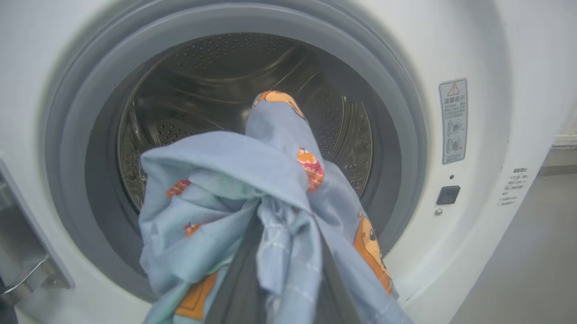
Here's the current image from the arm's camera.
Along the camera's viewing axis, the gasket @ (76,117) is 127 millimeters out.
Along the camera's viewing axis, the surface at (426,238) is 244 millimeters out.
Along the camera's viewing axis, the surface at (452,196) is 222 millimeters out.
